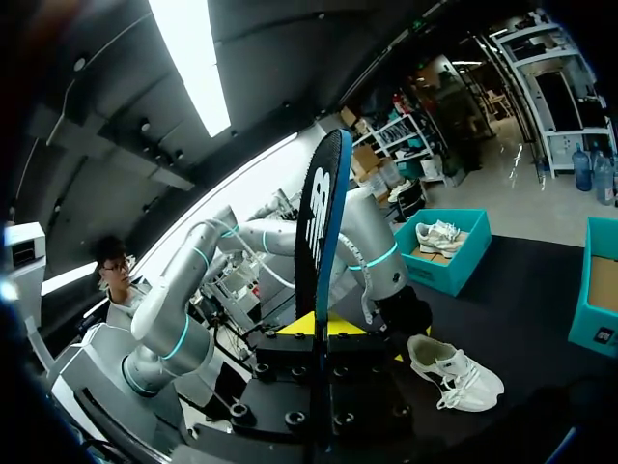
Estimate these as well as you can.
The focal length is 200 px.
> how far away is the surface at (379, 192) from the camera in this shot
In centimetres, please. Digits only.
286.8
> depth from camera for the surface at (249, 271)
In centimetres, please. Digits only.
411.7
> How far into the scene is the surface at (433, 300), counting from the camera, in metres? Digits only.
0.589
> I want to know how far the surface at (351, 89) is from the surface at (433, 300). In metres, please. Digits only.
4.739
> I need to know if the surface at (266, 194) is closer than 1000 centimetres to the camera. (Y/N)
Y.
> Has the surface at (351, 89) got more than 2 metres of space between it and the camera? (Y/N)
Y.
